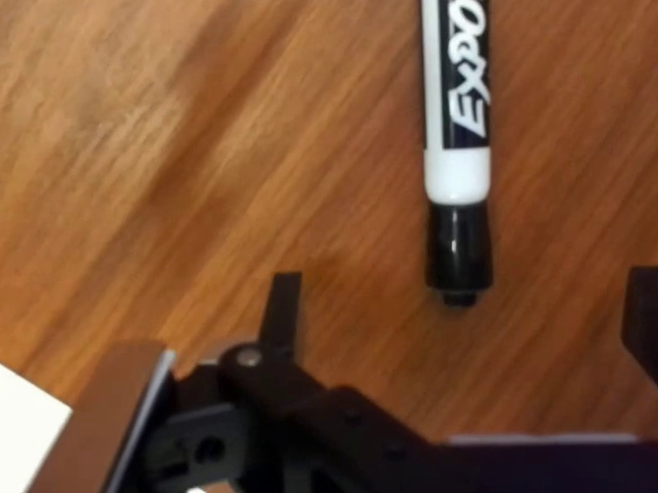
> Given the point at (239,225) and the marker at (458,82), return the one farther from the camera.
point at (239,225)
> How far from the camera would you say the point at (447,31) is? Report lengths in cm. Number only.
15.3
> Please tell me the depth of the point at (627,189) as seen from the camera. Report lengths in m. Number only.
0.170
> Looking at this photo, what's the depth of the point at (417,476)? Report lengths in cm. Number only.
8.4
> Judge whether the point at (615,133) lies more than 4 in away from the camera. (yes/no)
Yes
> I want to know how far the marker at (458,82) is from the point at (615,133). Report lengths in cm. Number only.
4.8
